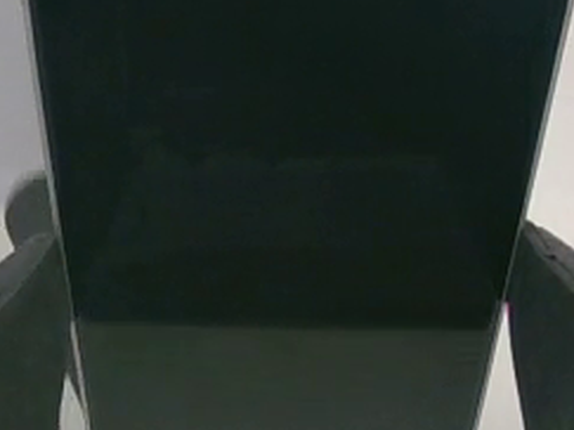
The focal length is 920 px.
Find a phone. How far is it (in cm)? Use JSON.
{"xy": [294, 72], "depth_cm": 11.9}
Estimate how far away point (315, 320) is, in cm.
14.4
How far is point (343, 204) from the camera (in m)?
0.13
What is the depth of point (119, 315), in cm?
14.2
